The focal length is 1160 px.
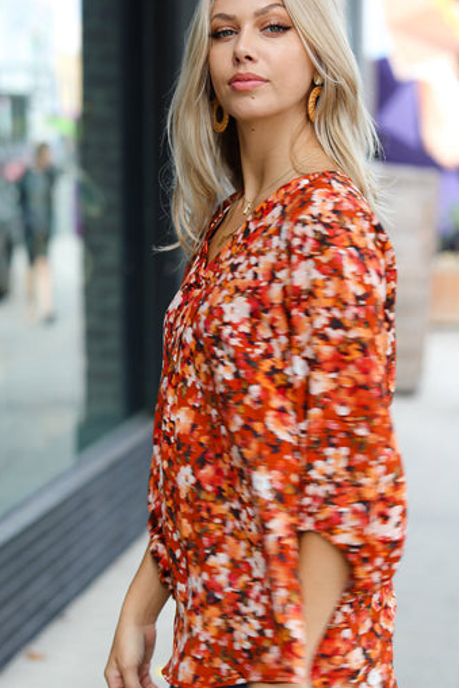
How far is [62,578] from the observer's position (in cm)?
396

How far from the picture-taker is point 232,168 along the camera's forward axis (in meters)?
1.67

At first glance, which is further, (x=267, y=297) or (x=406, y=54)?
(x=406, y=54)

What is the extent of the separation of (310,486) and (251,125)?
1.57ft

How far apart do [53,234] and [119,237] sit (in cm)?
66

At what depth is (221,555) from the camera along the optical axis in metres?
1.37

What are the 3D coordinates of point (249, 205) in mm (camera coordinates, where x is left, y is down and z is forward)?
(-26, -178, 1494)

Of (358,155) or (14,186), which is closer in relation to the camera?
(358,155)

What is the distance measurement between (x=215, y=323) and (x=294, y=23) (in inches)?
15.1

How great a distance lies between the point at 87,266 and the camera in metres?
4.78

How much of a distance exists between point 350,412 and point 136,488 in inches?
140

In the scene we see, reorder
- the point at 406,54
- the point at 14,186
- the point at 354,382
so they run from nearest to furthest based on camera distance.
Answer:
the point at 354,382
the point at 14,186
the point at 406,54

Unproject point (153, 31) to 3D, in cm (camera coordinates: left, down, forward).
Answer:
(33, -134, 502)

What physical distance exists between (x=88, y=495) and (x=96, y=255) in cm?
112

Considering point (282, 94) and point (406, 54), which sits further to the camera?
point (406, 54)

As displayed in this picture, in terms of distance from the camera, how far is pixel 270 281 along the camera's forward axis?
130 cm

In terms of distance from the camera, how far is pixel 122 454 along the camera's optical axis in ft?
15.2

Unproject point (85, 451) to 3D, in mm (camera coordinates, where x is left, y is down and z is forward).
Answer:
(574, 430, 4620)

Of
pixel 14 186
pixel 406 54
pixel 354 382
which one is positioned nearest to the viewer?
pixel 354 382

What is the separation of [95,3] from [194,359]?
3639mm

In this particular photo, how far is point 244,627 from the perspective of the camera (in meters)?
1.35

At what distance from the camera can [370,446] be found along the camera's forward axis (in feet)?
4.14

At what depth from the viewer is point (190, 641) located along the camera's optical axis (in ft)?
4.64
